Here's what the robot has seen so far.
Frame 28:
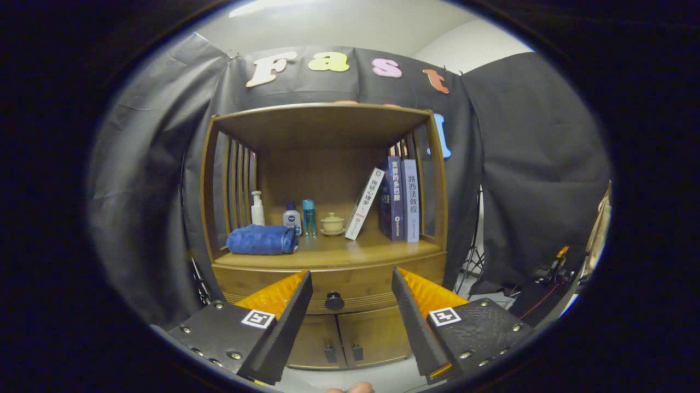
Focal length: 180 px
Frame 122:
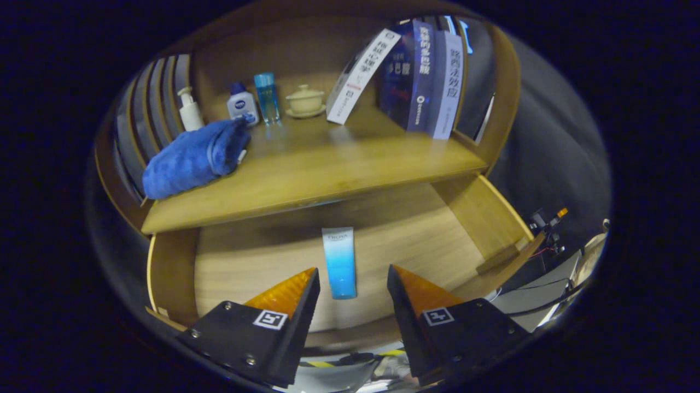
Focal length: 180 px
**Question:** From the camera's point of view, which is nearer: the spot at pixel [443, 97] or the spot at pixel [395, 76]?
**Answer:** The spot at pixel [443, 97], by the look of it.

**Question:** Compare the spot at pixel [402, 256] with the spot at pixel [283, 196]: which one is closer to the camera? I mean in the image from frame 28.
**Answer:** The spot at pixel [402, 256], it seems.

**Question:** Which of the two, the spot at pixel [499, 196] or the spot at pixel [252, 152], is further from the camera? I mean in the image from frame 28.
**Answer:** Probably the spot at pixel [499, 196].

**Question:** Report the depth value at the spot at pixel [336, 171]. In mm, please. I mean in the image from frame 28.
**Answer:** The camera is 689 mm from the spot at pixel [336, 171].

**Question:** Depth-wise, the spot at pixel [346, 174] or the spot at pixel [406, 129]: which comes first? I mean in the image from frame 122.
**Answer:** The spot at pixel [346, 174] is closer.

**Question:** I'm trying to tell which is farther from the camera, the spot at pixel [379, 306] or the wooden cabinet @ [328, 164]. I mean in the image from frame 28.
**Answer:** The wooden cabinet @ [328, 164] sits farther back.

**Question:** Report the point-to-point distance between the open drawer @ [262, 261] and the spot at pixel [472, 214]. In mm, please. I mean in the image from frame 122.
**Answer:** roughly 343 mm

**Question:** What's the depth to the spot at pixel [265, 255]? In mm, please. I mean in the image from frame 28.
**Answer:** Close to 379 mm.

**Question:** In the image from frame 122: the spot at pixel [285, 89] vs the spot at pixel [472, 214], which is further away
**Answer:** the spot at pixel [285, 89]

